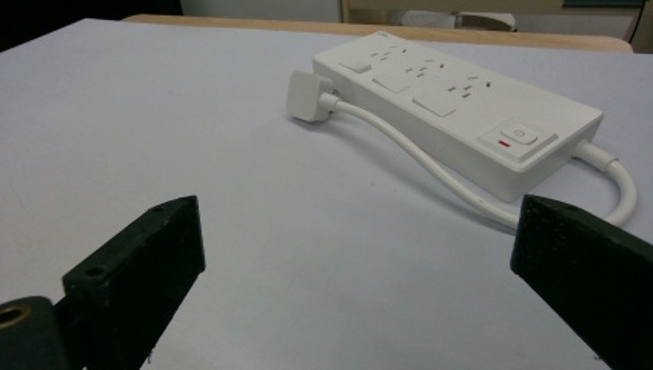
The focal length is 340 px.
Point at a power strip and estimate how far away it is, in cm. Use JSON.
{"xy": [495, 127], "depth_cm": 20.5}
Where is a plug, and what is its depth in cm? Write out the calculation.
Pixel: (308, 87)
Opposite edges: (305, 121), (313, 74)
Span in the image = sqrt((313 - 305)**2 + (121 - 74)**2) = 48 px
Actual span ~ 3.6 cm
Distance from the camera = focal length * actual span / span in the image = 340 * 3.6 / 48 = 25.5 cm
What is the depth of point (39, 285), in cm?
18.3
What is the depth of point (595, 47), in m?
0.365
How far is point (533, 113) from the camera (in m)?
0.212
